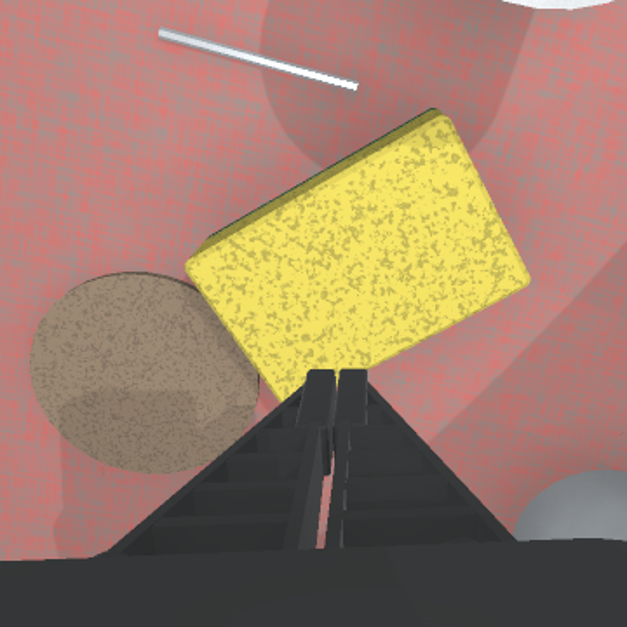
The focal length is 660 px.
axial distance tip to the driver bit (cm) ... 14
lateral correction for point (408, 176) ... right
Euclidean distance to the coaster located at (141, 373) from fingertips (cm) ... 18
finger-to-sponge gap (cm) ... 11
